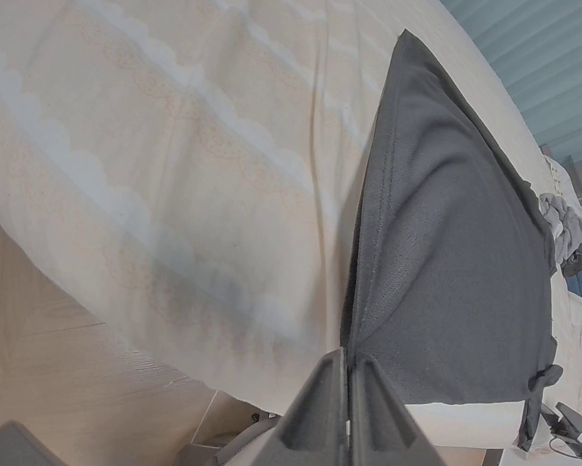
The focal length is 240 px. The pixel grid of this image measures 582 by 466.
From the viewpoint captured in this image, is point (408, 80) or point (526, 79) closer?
point (408, 80)

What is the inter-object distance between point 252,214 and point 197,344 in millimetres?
69

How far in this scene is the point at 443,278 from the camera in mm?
165

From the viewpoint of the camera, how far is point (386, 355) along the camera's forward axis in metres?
0.13

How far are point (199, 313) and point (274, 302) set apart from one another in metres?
0.04

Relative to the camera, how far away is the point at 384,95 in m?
0.19

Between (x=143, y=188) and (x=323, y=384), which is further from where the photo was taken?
(x=143, y=188)

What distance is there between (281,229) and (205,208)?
41mm

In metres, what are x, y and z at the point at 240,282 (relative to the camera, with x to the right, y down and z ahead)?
(-0.025, 0.023, 0.117)

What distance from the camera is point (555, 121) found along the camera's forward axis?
894mm

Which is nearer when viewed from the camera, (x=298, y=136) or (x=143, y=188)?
(x=143, y=188)

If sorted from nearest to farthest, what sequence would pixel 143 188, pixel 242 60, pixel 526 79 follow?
pixel 143 188 → pixel 242 60 → pixel 526 79

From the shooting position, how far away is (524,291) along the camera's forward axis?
0.23 metres

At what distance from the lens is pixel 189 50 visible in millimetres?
129

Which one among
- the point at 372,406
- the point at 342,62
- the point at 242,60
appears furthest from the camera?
the point at 342,62

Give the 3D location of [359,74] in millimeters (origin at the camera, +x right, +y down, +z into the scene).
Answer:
(56, -145, 189)

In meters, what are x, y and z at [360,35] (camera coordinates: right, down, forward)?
(0.068, -0.227, 0.220)

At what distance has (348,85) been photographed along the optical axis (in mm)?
179

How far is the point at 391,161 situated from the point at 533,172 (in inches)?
31.92

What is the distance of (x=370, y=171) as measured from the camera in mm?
155

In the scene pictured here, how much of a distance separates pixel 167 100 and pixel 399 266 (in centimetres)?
16.9

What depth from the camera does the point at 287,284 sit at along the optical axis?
0.13 meters

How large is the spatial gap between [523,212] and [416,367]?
38.9cm
